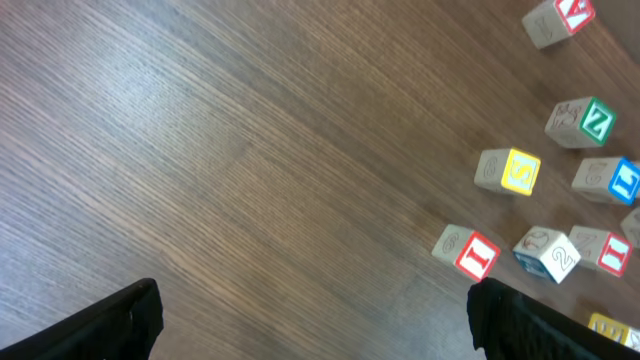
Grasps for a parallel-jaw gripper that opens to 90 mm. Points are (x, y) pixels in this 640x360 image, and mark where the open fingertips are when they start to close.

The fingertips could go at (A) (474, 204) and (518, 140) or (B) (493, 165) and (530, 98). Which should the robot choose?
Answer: A

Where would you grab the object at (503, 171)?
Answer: [[474, 127], [517, 216]]

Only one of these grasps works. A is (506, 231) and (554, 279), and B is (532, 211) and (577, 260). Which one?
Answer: A

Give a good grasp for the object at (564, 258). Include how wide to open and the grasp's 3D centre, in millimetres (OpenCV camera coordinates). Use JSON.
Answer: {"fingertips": [[527, 284], [540, 217]], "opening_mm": 58, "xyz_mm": [183, 60, 277]}

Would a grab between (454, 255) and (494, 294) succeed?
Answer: No

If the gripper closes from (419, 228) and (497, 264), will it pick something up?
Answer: Yes

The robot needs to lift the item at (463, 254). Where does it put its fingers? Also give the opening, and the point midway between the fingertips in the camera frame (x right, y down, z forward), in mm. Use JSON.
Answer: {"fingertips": [[430, 289], [482, 211]], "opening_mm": 76, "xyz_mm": [109, 55, 260]}

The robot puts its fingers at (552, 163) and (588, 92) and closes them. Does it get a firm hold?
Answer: Yes

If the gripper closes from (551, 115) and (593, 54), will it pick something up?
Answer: No

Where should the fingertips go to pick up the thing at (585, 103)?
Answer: [[546, 156], [587, 92]]

